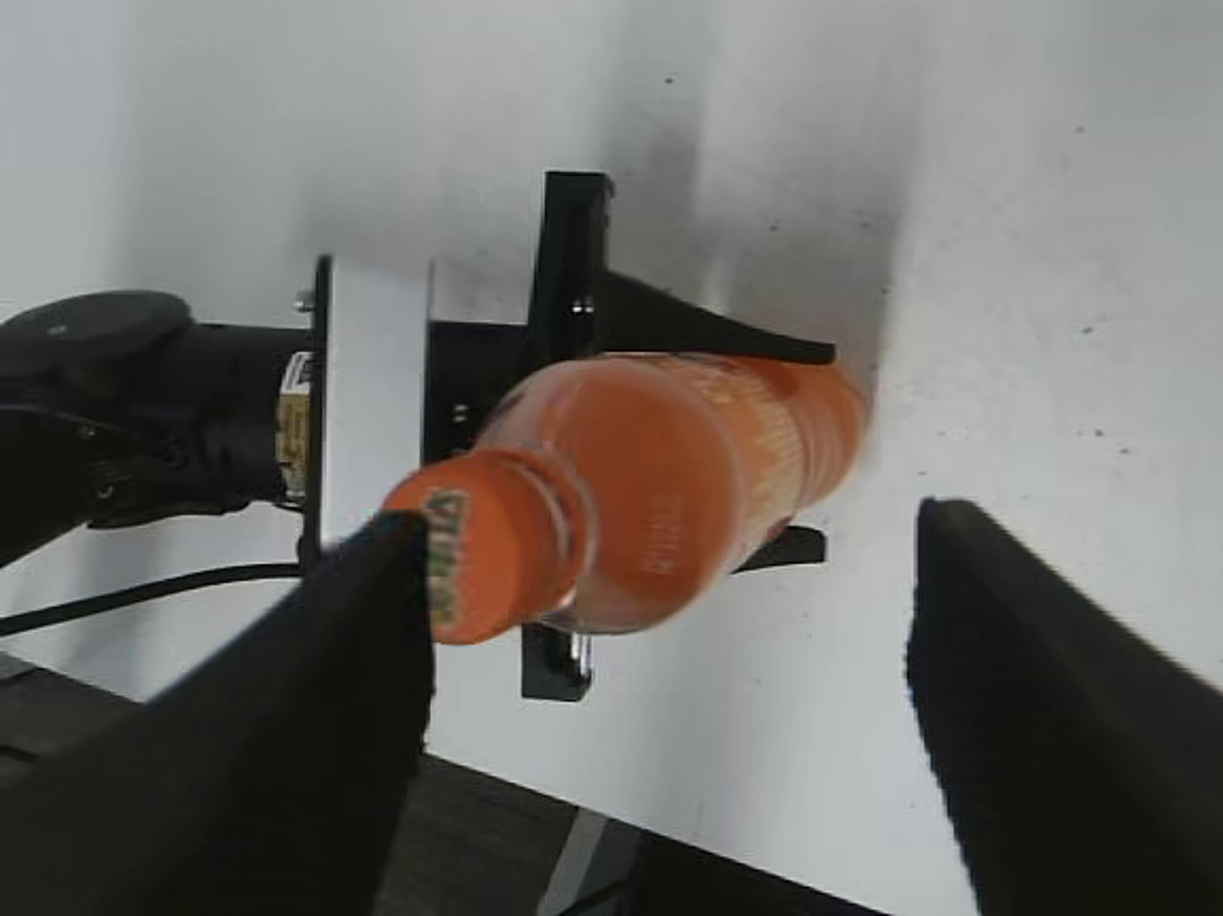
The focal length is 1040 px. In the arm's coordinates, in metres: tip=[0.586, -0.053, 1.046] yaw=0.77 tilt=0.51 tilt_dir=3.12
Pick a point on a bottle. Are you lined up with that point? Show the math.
Bottle: pixel (679, 482)
Going straight down, the gripper lands at: (931, 387)
Error right in the image: about -0.028 m
Error up in the image: about -0.003 m
Image right, in the arm's axes = (cos(yaw), sin(yaw)) = (cos(0.77), sin(0.77)) = (0.718, 0.696)
Image up, in the arm's axes = (-sin(yaw), cos(yaw)) = (-0.696, 0.718)
Move = error right * image right + error up * image up = -0.028 * (0.718, 0.696) + (-0.003) * (-0.696, 0.718) = (-0.018, -0.022) m
New position = tip + move = (0.586, -0.053) + (-0.018, -0.022) = (0.568, -0.075) m
Length of the move = sqrt((-0.018)^2 + (-0.022)^2) = 0.028 m
Lined up (within 0.02 m)? 0.028 >= 0.02, so no
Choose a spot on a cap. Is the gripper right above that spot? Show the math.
Cap: pixel (465, 545)
Going straight down, the gripper lands at: (931, 387)
Error right in the image: about -0.046 m
Error up in the image: about -0.006 m
Image right, in the arm's axes = (cos(yaw), sin(yaw)) = (cos(0.77), sin(0.77)) = (0.718, 0.696)
Image up, in the arm's axes = (-sin(yaw), cos(yaw)) = (-0.696, 0.718)
Move = error right * image right + error up * image up = -0.046 * (0.718, 0.696) + (-0.006) * (-0.696, 0.718) = (-0.029, -0.036) m
New position = tip + move = (0.586, -0.053) + (-0.029, -0.036) = (0.557, -0.089) m
Length of the move = sqrt((-0.029)^2 + (-0.036)^2) = 0.046 m
Lined up (within 0.02 m)? 0.046 >= 0.02, so no
